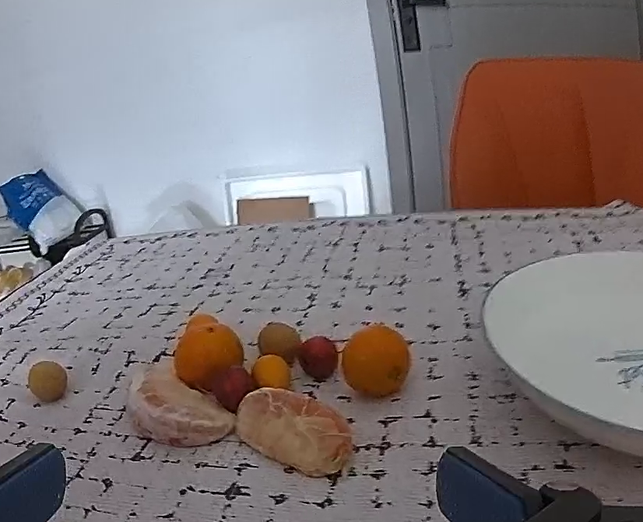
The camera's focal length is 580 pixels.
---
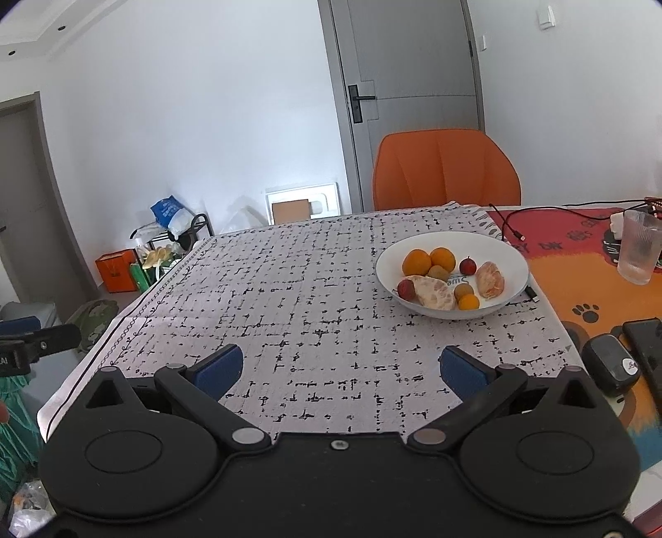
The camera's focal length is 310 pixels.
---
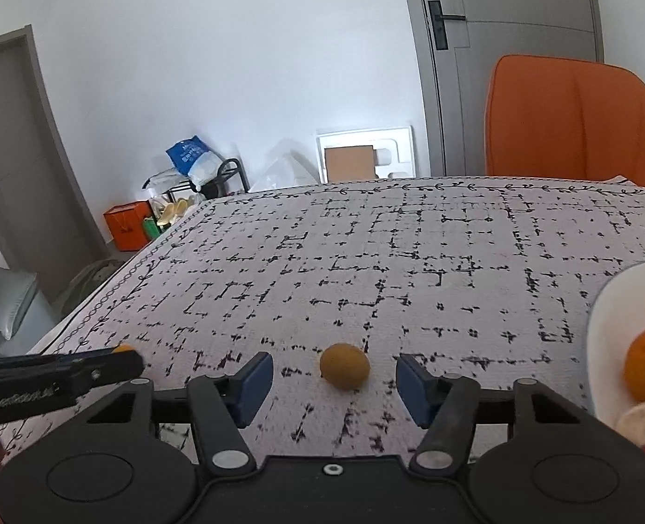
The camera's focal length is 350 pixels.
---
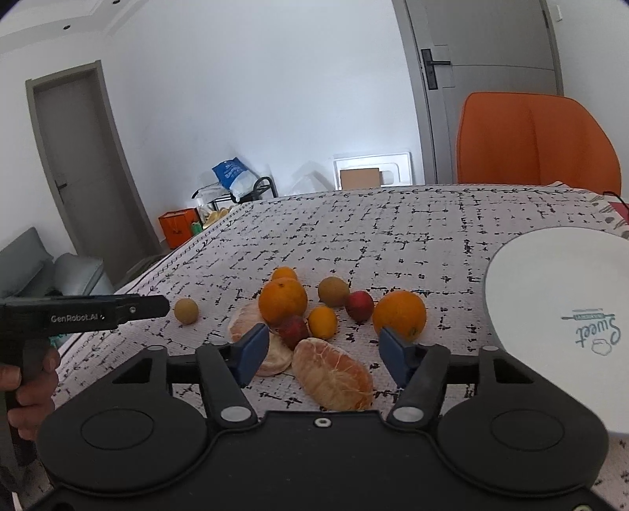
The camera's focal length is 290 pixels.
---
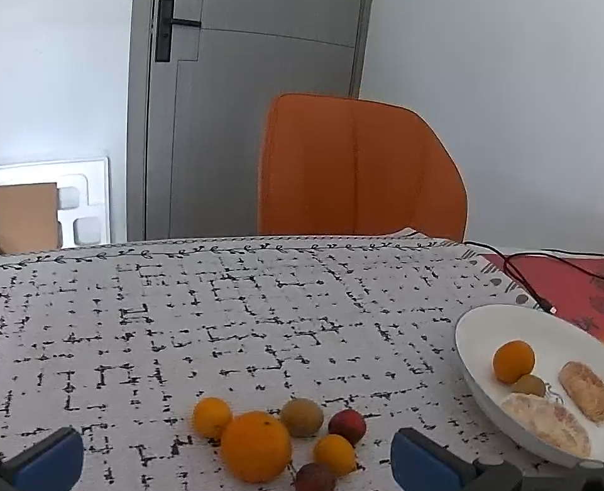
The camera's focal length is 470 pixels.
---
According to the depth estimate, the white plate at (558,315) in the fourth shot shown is one hundred sixty-eight millimetres from the camera.
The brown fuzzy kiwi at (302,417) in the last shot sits two hundred eighty-two millimetres from the camera.
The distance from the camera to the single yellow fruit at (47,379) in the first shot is three hundred thirty-four millimetres.
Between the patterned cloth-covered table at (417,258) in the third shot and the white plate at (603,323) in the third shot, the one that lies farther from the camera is the patterned cloth-covered table.
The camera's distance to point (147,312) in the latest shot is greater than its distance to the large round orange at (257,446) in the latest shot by one hundred forty-seven millimetres.
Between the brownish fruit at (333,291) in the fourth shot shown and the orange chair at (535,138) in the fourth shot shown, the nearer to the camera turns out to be the brownish fruit.
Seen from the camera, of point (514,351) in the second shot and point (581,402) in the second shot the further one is point (514,351) in the second shot.
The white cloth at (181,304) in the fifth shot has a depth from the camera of four hundred eight millimetres.
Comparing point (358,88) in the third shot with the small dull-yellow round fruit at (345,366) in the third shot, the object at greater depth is point (358,88) in the third shot.
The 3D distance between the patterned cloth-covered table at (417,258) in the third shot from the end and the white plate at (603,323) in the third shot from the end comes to one hundred fifty-nine millimetres.
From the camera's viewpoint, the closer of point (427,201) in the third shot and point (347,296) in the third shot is point (347,296) in the third shot.
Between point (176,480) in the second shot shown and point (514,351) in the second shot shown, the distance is three hundred thirty-one millimetres.
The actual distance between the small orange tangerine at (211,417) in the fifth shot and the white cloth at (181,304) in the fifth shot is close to one hundred sixty-two millimetres.
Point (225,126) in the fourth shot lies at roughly one thousand eight hundred sixty-five millimetres from the camera.
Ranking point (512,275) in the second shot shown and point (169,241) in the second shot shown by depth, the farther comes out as point (169,241) in the second shot shown.
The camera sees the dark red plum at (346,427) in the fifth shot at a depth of two hundred eighty-one millimetres.
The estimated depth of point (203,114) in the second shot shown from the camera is one thousand six hundred eighty-seven millimetres.
